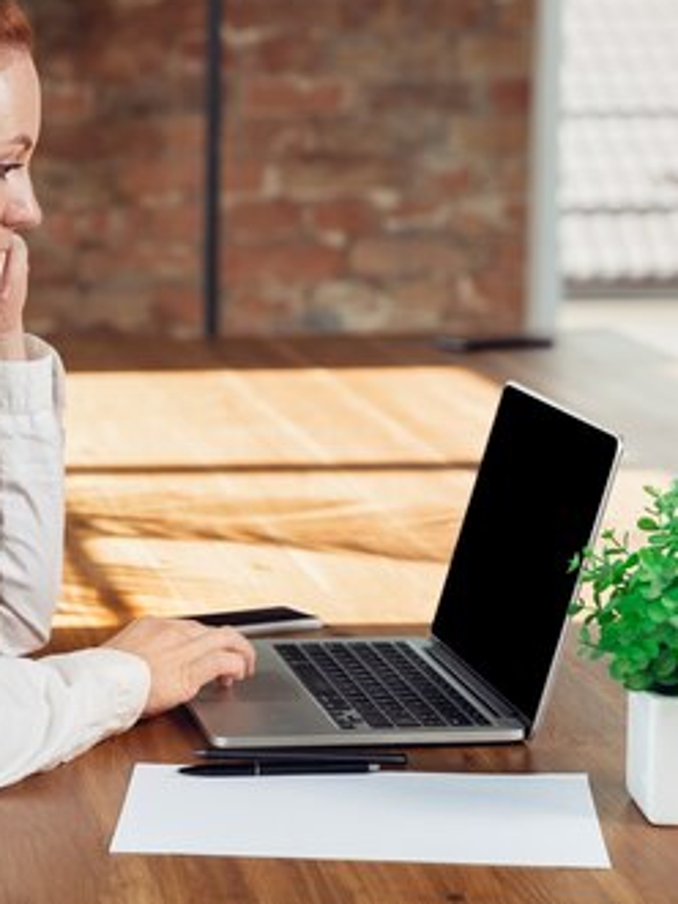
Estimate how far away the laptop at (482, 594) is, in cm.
169.9
